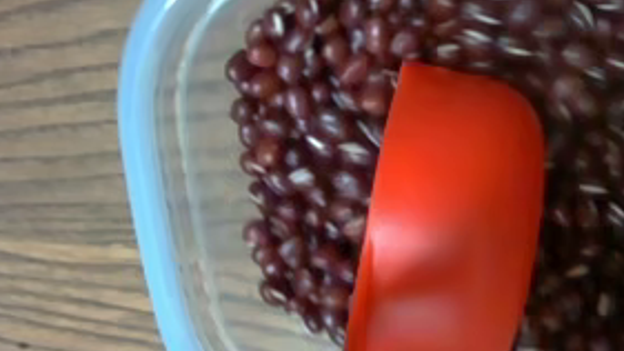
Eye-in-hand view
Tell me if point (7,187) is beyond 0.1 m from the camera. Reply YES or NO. YES
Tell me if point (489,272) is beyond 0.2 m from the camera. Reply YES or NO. NO
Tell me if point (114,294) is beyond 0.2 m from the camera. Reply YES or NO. YES
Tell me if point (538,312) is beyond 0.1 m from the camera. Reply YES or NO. YES
